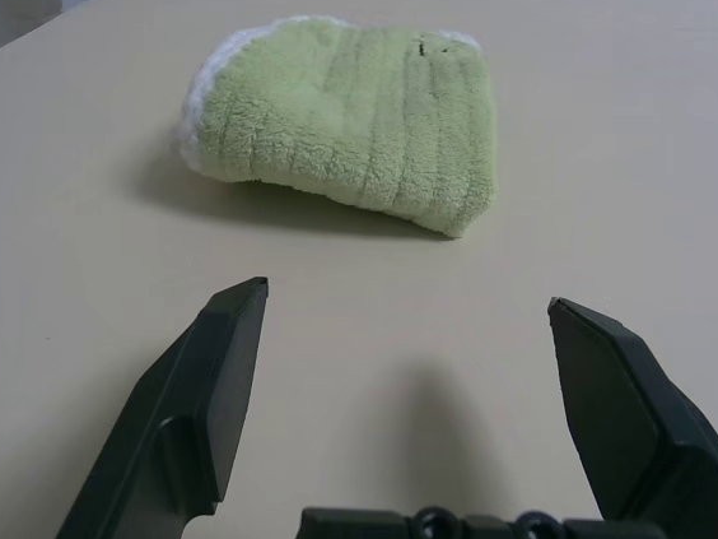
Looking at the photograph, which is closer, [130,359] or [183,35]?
[130,359]

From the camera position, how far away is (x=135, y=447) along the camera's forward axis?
2.84 inches

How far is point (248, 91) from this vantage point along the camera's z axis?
0.17m

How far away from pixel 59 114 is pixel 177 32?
0.341 feet

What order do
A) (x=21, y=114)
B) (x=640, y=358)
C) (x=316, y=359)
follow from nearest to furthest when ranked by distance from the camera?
(x=640, y=358), (x=316, y=359), (x=21, y=114)

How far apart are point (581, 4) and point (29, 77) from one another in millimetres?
360

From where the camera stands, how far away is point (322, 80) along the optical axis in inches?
7.61

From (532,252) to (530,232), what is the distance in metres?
0.01

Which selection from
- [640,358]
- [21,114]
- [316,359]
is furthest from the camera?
[21,114]

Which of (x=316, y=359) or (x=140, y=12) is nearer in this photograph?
(x=316, y=359)

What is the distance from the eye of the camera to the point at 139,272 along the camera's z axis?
192 millimetres

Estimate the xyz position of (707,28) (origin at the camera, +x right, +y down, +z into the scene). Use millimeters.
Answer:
(228, -157, 325)

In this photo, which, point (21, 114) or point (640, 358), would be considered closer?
point (640, 358)

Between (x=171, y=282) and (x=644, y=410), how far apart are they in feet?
0.52

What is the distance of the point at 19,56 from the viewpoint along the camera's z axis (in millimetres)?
310

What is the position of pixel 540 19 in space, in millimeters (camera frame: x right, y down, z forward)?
(122, -167, 336)

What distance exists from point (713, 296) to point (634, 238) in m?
0.04

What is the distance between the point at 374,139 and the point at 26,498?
149 mm

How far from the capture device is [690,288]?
0.587 feet

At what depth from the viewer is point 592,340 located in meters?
0.10

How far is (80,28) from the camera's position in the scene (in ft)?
1.10

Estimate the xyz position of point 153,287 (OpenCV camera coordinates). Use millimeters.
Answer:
(-76, 7, 187)

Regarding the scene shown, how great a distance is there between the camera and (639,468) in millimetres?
82
